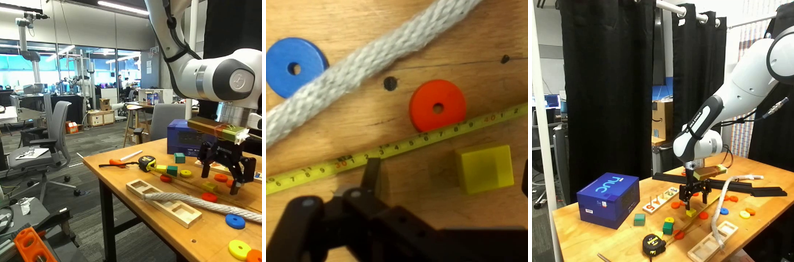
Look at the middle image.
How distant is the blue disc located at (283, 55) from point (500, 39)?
13.7 cm.
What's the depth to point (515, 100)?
18.0 cm.
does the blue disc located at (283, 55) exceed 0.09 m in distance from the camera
Yes.
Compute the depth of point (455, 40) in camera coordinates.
17.2 cm.
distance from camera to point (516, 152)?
18.5 cm.
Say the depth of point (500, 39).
17.3 cm.
